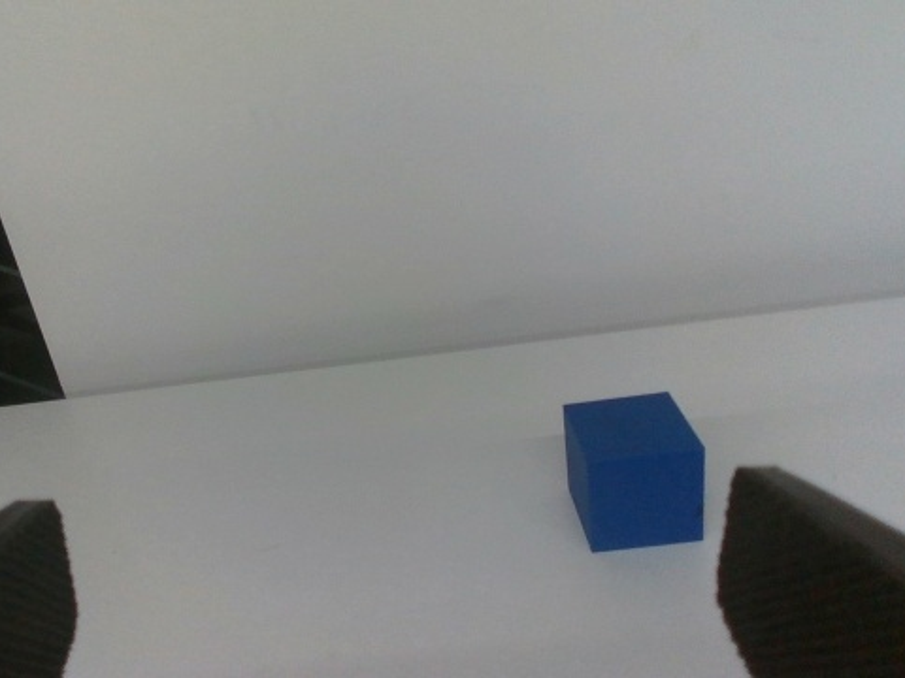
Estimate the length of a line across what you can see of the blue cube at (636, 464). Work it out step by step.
Physical size ≈ 6.8 cm
Opposite edges: (629, 398), (645, 547)
Size in the image = √((645 − 629)² + (547 − 398)²) = 150 px
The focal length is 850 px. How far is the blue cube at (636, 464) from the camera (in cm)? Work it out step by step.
Depth = focal length × physical size / size in the image = 850 × 6.8 / 150 = 38.5 cm
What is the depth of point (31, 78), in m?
0.56
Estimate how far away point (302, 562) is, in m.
0.41
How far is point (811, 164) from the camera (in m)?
0.58
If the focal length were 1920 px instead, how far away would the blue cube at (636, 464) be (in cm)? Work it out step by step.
Depth = focal length × physical size / size in the image = 1920 × 6.8 / 150 = 87.0 cm
